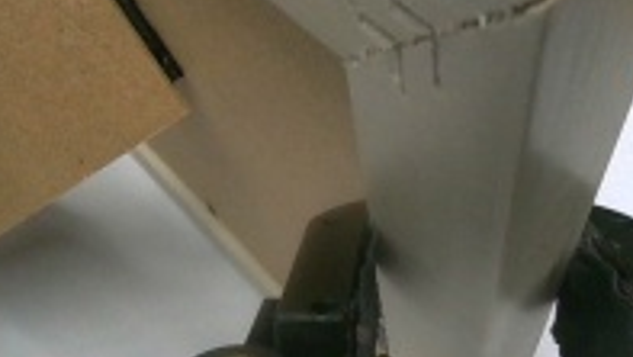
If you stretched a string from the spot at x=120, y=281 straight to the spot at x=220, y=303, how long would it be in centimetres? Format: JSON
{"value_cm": 3.7}

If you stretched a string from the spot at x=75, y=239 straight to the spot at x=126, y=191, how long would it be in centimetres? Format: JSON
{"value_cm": 2.8}

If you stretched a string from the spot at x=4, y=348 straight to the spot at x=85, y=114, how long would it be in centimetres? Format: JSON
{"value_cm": 10.2}

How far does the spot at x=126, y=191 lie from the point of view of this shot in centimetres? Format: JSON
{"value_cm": 28.6}

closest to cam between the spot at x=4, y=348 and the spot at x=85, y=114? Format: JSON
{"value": "spot at x=85, y=114"}

